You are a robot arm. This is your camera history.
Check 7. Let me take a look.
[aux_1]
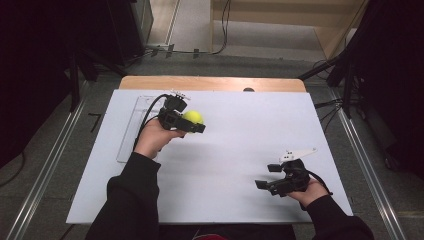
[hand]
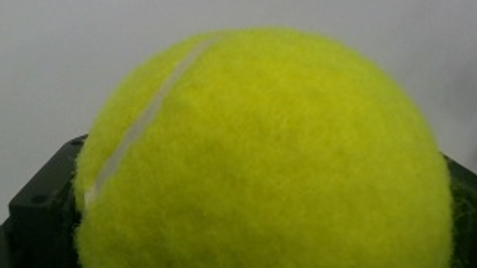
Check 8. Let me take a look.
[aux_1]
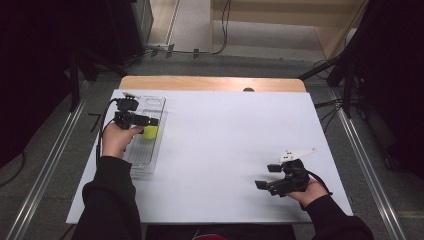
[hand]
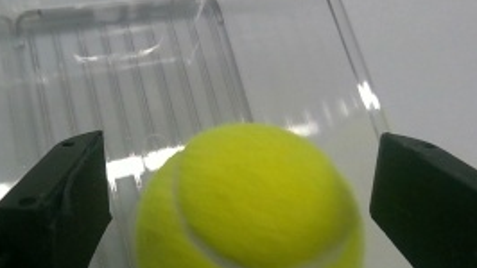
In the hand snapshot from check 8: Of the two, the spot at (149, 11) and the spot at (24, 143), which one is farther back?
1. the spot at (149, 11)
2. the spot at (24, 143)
1

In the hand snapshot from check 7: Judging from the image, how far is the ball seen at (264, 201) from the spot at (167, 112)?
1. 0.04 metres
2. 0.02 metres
2

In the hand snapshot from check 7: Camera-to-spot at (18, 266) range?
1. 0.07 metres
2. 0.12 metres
1

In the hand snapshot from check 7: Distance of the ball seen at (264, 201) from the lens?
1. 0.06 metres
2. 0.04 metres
1

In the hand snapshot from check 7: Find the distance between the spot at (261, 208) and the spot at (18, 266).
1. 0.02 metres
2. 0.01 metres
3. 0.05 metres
3

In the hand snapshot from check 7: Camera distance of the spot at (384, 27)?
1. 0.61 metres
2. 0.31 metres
2

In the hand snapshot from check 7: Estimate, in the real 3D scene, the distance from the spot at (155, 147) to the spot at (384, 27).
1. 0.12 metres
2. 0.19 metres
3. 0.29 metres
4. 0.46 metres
3

